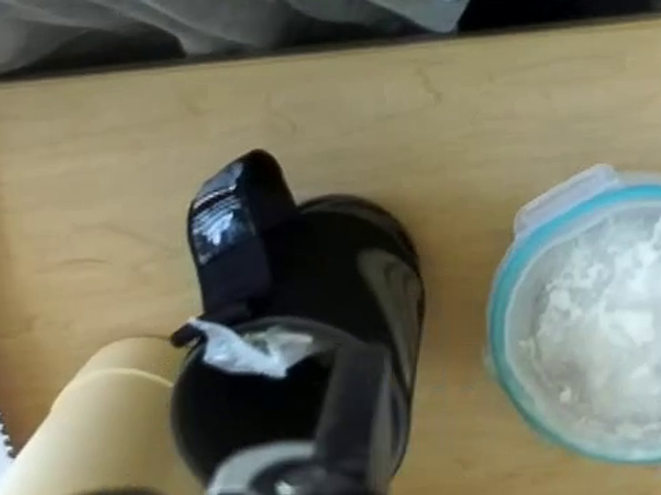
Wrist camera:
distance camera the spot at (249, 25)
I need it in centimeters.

53.2cm.

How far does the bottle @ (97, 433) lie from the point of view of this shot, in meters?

0.538m.

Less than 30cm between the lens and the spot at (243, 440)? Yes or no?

No.

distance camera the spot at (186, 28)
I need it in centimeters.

52.1cm.

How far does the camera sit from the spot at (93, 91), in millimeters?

590mm.

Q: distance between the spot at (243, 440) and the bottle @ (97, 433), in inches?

4.3in.

